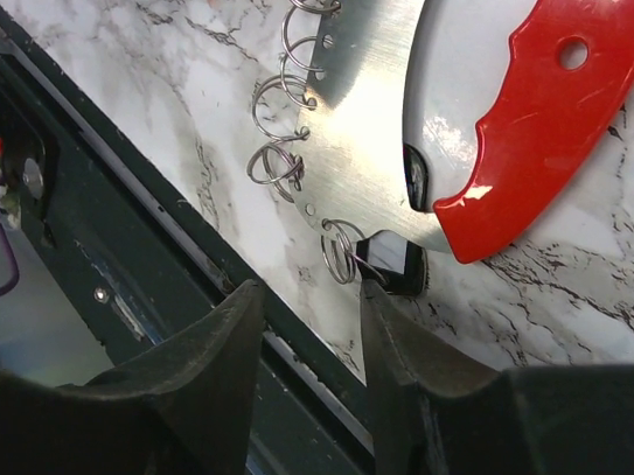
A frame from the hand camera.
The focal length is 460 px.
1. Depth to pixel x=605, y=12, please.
9.6 centimeters
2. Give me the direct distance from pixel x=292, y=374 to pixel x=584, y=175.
15.0 centimeters
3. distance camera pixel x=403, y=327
10.1 centimeters
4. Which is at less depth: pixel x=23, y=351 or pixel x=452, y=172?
pixel x=452, y=172
